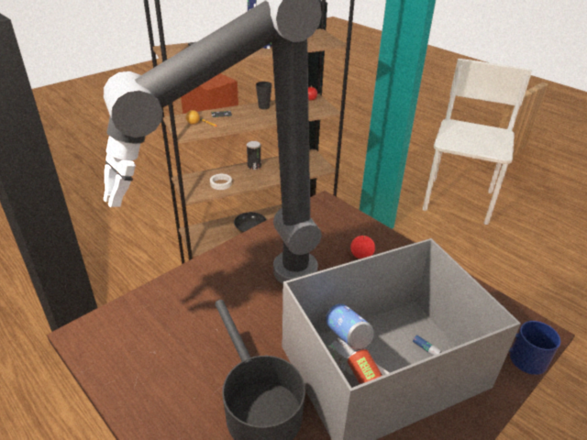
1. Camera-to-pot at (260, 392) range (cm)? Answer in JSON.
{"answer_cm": 112}
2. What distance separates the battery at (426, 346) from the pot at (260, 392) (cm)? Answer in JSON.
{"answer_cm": 42}
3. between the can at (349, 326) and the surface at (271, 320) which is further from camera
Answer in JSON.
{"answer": "surface at (271, 320)"}
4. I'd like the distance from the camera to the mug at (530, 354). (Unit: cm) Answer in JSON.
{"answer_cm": 115}
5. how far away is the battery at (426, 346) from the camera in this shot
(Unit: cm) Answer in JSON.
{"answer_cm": 122}
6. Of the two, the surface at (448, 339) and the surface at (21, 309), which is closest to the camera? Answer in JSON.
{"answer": "surface at (448, 339)"}
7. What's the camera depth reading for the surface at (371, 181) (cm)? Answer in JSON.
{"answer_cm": 292}
